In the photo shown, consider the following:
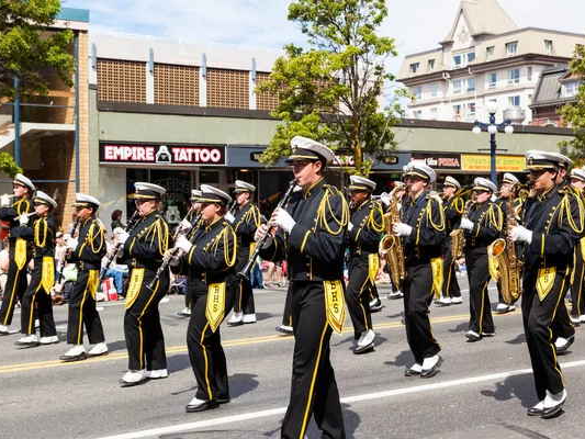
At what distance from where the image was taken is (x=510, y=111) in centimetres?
3711

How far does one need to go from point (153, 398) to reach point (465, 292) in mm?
10683

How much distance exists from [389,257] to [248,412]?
263 cm

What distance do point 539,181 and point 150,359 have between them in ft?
14.5

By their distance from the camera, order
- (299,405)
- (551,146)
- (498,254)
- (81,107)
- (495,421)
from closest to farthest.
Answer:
(299,405) < (495,421) < (498,254) < (81,107) < (551,146)

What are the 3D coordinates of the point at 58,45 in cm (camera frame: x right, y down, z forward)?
(-589, -439, 2072)

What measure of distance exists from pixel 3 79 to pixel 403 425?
1725cm

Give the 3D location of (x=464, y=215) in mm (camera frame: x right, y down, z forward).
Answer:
(2570, -57, 12286)

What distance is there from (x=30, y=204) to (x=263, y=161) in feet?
46.7

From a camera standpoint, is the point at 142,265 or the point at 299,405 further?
the point at 142,265

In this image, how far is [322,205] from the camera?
587cm

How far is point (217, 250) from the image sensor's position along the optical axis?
7665 millimetres

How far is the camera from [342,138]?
25367 mm

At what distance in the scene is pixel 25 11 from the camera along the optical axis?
19486 millimetres

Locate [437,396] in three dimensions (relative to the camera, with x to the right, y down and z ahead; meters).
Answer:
(1.39, 1.70, 7.91)

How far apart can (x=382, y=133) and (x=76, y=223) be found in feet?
37.2

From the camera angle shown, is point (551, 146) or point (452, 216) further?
point (551, 146)

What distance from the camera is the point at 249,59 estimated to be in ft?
124

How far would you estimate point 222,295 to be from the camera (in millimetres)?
7759

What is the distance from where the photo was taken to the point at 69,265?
16.9 m

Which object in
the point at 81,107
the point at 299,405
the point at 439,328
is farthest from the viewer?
the point at 81,107

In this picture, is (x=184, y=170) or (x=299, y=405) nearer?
(x=299, y=405)

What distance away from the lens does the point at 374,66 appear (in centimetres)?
2406
